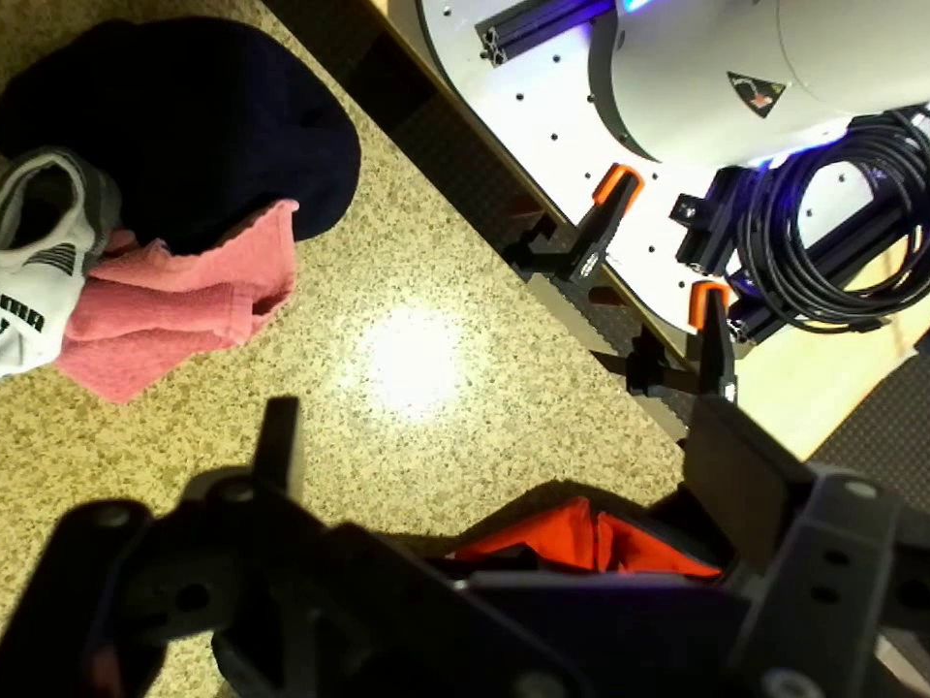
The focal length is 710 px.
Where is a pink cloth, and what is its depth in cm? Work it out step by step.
Location: (170, 308)
Opposite edges: (63, 346), (292, 231)
Span in the image = √((292 - 63)² + (346 - 231)²) = 256 px
Real span ≈ 16.7 cm
Distance = focal length × real span / span in the image = 710 × 16.7 / 256 = 46.3 cm
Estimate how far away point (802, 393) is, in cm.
60.3
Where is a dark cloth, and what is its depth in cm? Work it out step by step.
Location: (178, 98)
Opposite edges: (62, 48), (335, 222)
Span in the image = √((335 - 62)² + (222 - 48)²) = 324 px
Real span ≈ 19.4 cm
Distance = focal length × real span / span in the image = 710 × 19.4 / 324 = 42.5 cm
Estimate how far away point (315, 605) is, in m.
0.089
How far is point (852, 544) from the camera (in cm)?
9.5
